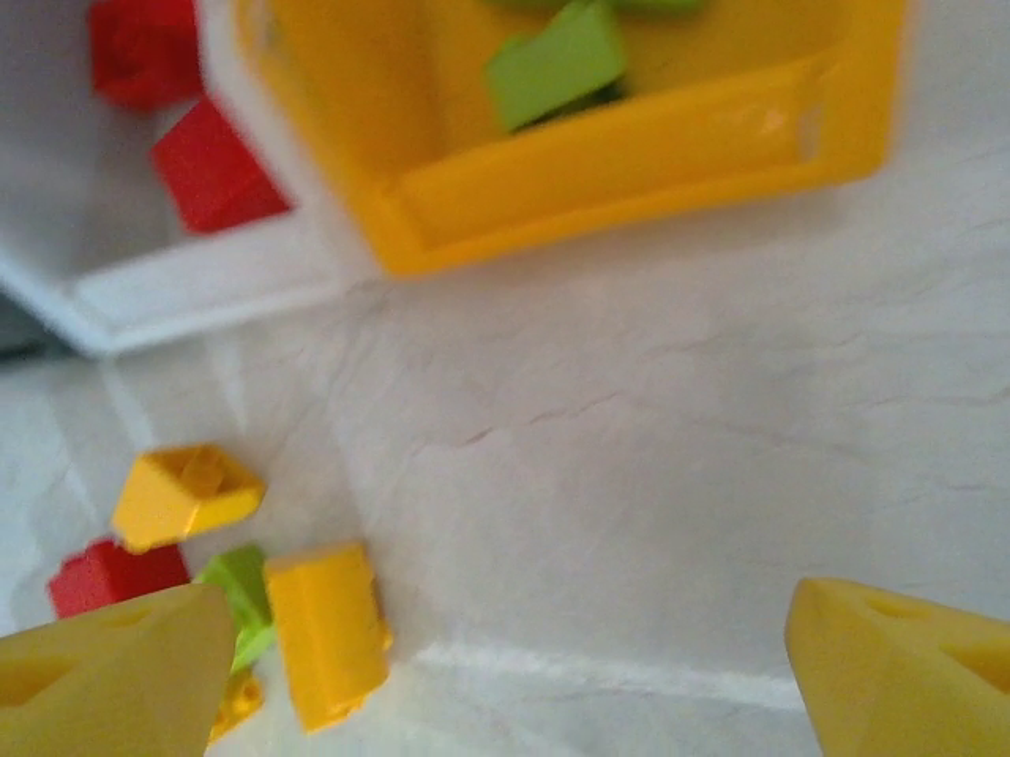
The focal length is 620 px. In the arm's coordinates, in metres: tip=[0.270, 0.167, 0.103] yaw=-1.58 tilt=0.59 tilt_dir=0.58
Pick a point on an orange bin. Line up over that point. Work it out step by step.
Orange bin: pixel (632, 158)
Where the gripper would land: (618, 508)
Offset right in the picture ≈ 0.012 m
Offset up in the picture ≈ 0.084 m
Picture right, in the arm's axes = (cos(yaw), sin(yaw)) = (cos(-1.58), sin(-1.58)) = (-0.009, -1.000)
Picture up, in the arm's axes = (-sin(yaw), cos(yaw)) = (1.000, -0.009)
Move = offset right × picture right + offset up × picture up = 0.012 × (-0.009, -1.000) + 0.084 × (1.000, -0.009) = (0.084, -0.013) m
Goal = tip + move = (0.270, 0.167) + (0.084, -0.013) = (0.354, 0.154) m
Distance to move = √(0.084² + (-0.013)²) = 0.085 m
Lined up before the move (within 0.02 m)? 0.085 ≥ 0.02, so no
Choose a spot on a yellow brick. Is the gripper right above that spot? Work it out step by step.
Yellow brick: pixel (327, 631)
Where the gripper would land: (618, 508)
Offset right in the picture ≈ -0.082 m
Offset up in the picture ≈ -0.036 m
Picture right, in the arm's axes = (cos(yaw), sin(yaw)) = (cos(-1.58), sin(-1.58)) = (-0.009, -1.000)
Picture up, in the arm's axes = (-sin(yaw), cos(yaw)) = (1.000, -0.009)
Move = offset right × picture right + offset up × picture up = -0.082 × (-0.009, -1.000) + (-0.036) × (1.000, -0.009) = (-0.035, 0.082) m
Goal = tip + move = (0.270, 0.167) + (-0.035, 0.082) = (0.235, 0.249) m
Distance to move = √((-0.035)² + 0.082²) = 0.089 m
Lined up (within 0.02 m)? 0.089 ≥ 0.02, so no
